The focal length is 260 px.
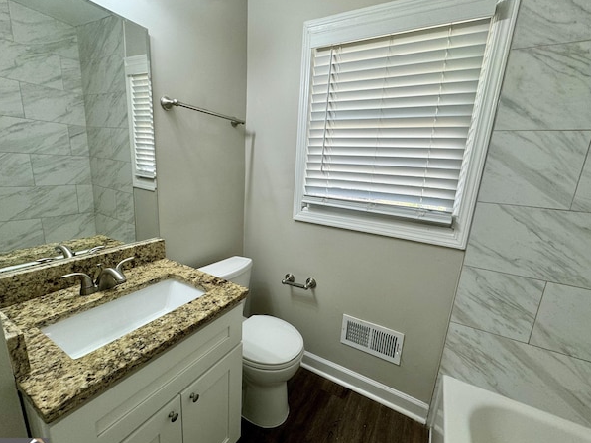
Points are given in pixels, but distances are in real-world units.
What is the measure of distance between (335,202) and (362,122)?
0.46 meters

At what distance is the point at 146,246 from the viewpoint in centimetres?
127

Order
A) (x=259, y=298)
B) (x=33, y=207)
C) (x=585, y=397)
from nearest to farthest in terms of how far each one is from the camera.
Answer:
(x=33, y=207) → (x=585, y=397) → (x=259, y=298)

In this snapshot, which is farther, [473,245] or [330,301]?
[330,301]

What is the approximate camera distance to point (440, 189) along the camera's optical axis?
1273 millimetres

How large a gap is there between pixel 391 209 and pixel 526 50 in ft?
2.66

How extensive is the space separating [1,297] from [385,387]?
1.85 m

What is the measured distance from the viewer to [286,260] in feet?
5.78

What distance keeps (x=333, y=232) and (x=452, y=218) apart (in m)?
0.62

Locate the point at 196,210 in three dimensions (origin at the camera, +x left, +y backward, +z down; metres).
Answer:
(0.59, -1.52, -0.06)

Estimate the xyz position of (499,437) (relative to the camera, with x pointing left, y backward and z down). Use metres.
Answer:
(-0.88, -1.10, 0.94)

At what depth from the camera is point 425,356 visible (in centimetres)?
142

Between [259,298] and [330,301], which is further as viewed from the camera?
[259,298]

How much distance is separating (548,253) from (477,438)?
84 cm

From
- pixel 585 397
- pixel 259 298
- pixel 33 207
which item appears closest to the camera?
pixel 33 207

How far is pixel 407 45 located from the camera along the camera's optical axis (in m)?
1.23

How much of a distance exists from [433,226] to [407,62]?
810mm

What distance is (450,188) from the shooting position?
1253mm

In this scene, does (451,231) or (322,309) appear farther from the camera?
(322,309)

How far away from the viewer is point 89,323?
931mm

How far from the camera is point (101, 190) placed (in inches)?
42.8

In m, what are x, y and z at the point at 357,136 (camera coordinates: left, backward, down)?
(-0.34, -1.42, -0.47)

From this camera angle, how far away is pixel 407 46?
1.23 meters
